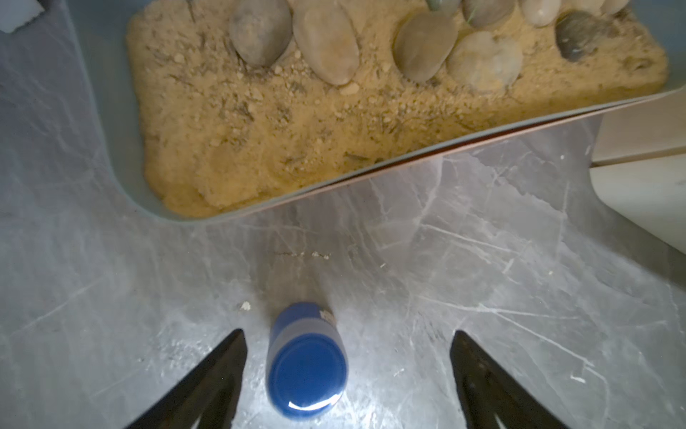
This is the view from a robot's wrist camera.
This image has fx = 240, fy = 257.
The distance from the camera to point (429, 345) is 141 mm.
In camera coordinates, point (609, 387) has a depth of 165 mm.
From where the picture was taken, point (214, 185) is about 85 mm away.
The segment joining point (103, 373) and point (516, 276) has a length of 227 mm.
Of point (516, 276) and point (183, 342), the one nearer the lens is point (183, 342).
